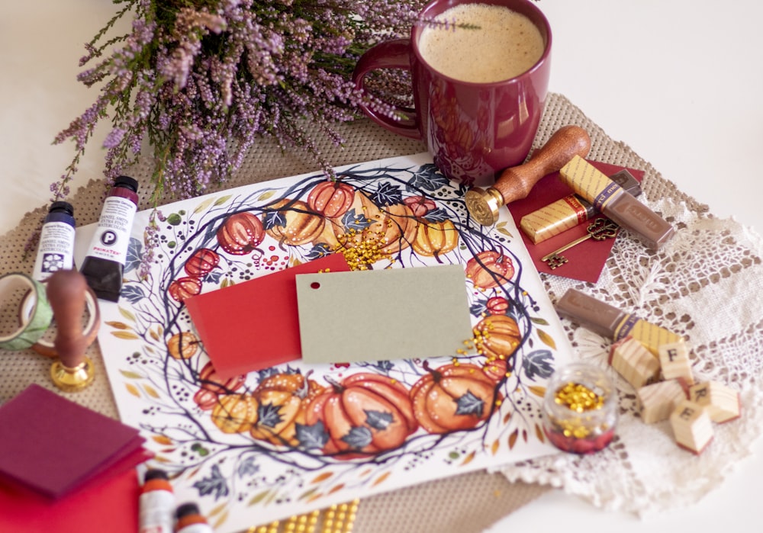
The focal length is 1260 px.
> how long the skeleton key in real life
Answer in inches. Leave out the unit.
2
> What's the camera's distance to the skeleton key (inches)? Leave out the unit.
28
